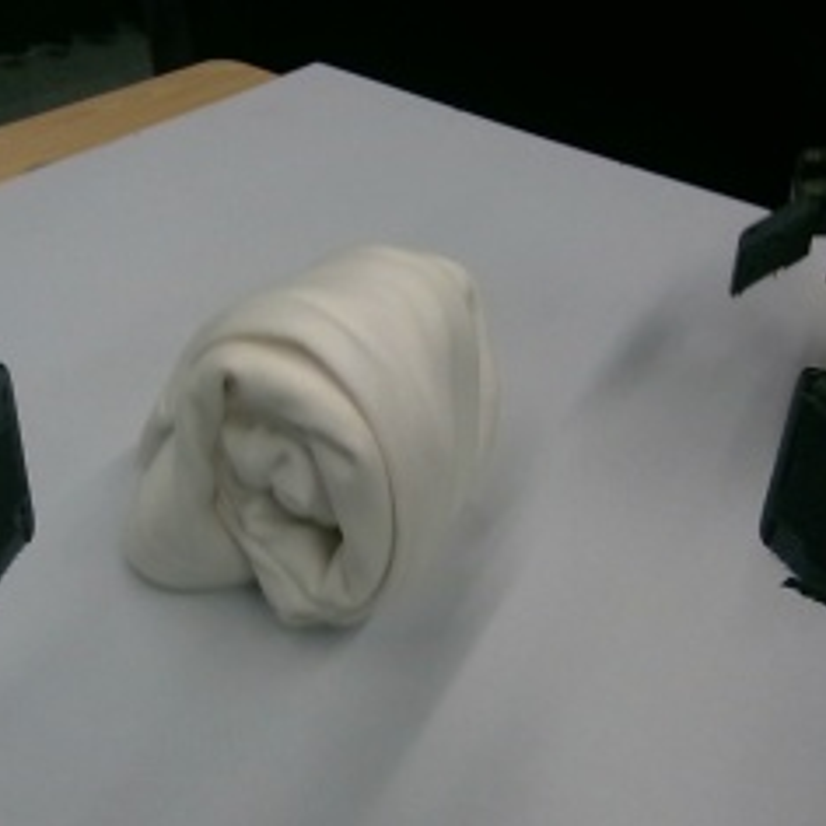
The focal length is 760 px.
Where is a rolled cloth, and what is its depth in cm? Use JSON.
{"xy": [327, 435], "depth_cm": 17.6}
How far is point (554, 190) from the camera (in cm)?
48.3
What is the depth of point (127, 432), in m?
0.289
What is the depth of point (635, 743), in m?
0.216
